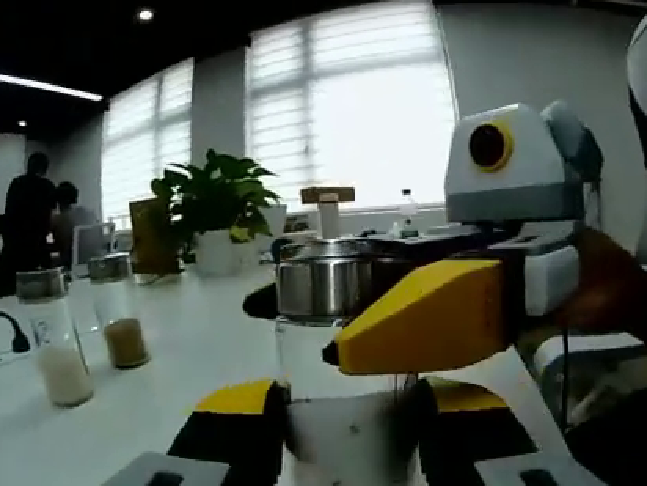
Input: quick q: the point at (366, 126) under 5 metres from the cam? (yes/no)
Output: Yes.
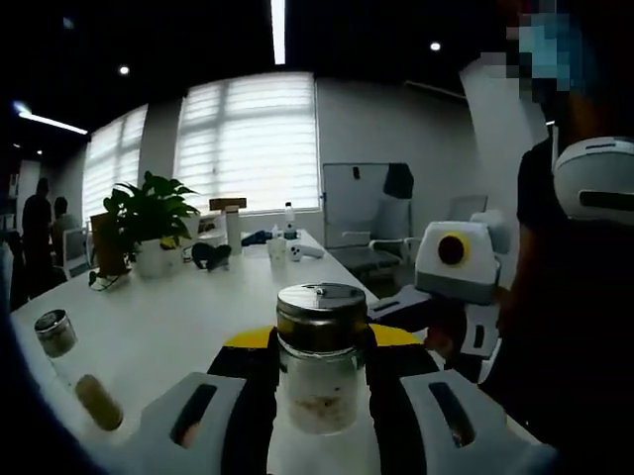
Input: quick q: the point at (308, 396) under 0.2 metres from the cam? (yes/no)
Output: Yes.
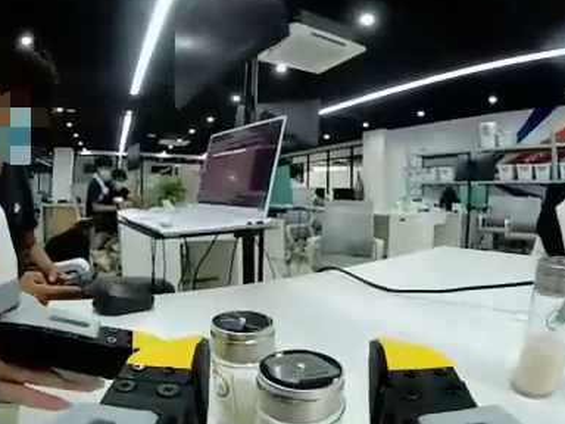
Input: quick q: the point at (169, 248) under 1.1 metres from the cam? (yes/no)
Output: No.
